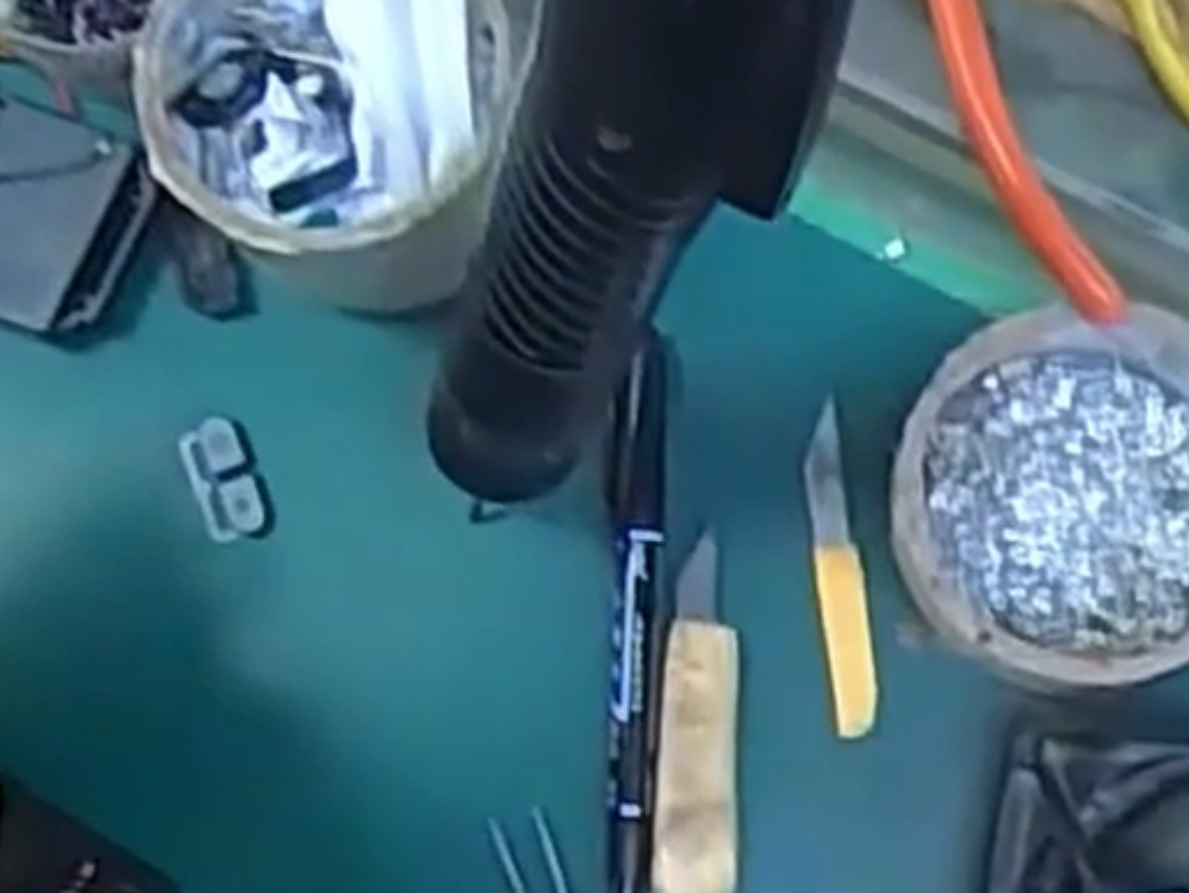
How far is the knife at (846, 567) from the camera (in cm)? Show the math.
Opposite edges: (818, 414), (864, 739)
True size across the line of sight ≈ 7.7 cm
Apparent size = √((864 - 818)² + (739 - 414)²) = 328 px
Focal length ≈ 1820 px
Depth = focal length × true size / apparent size = 1820 × 7.7 / 328 = 42.7 cm
